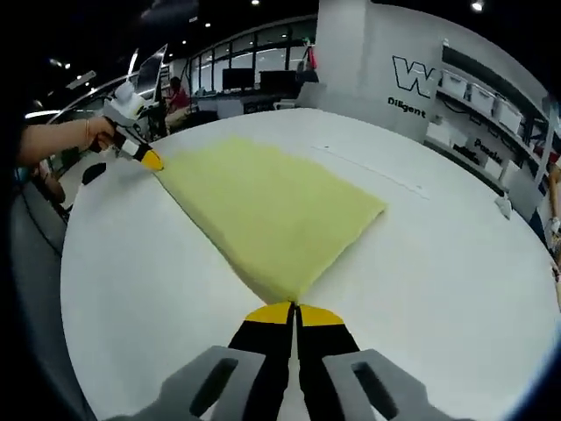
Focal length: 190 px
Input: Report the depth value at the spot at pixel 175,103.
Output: It's about 221.8 cm away.
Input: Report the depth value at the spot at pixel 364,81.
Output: It's about 178.8 cm away.
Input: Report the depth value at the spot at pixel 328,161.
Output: It's about 34.3 cm away.
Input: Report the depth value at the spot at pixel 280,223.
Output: It's about 18.8 cm away.
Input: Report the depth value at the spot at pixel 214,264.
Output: It's about 15.5 cm away.
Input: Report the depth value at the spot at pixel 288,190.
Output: It's about 23.5 cm away.
